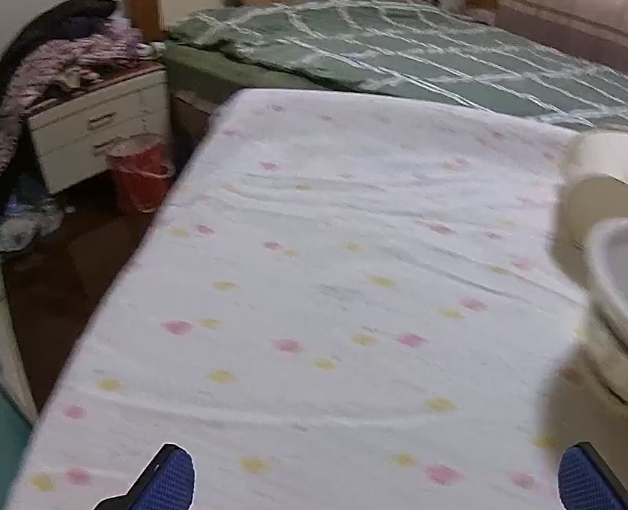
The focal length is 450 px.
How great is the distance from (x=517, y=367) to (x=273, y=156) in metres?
0.213

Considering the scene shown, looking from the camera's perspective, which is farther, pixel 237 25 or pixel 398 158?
pixel 237 25

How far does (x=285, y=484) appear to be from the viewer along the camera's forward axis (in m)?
0.134

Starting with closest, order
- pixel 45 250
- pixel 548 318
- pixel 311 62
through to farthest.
pixel 548 318 < pixel 311 62 < pixel 45 250

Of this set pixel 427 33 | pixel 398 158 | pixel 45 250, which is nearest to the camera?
pixel 398 158

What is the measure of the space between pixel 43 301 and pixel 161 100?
92.0 cm

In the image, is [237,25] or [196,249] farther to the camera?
[237,25]

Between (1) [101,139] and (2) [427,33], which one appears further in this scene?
(2) [427,33]

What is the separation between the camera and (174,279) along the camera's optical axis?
21.6 cm

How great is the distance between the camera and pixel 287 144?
0.321 m

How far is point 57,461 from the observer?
5.41 inches

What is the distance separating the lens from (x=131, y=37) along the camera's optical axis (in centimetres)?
170.2

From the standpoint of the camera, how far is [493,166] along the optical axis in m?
0.307

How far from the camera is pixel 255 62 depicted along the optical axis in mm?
1408

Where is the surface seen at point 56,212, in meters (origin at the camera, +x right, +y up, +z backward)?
(-1.061, 0.212, -1.651)

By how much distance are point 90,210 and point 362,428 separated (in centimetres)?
188.3

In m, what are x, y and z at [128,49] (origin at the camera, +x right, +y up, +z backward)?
(-0.793, 0.887, -1.664)

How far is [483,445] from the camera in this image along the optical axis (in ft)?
0.466

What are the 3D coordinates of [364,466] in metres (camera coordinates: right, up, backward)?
(0.016, -0.070, -0.139)

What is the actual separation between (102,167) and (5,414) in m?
1.212

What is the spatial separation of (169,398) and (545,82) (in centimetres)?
157.9

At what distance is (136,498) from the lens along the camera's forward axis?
0.079 meters

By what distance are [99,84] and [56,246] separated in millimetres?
644
